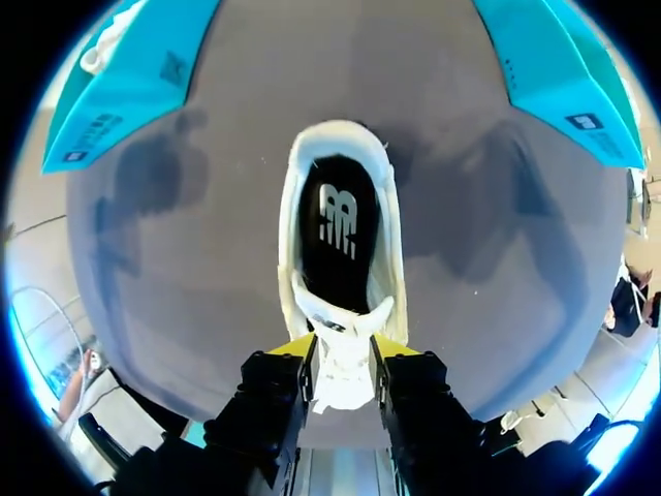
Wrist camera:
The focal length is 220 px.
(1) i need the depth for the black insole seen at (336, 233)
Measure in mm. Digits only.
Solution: 171
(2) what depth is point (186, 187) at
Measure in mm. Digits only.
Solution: 195
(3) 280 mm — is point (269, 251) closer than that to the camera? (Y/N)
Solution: Y
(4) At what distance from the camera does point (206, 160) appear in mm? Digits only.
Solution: 188
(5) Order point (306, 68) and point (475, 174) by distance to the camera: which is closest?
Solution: point (306, 68)
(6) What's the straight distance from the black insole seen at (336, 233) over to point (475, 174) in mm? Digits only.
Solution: 167
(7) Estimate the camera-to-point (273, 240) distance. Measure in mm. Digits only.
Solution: 214
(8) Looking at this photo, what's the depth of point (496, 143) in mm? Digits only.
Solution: 184
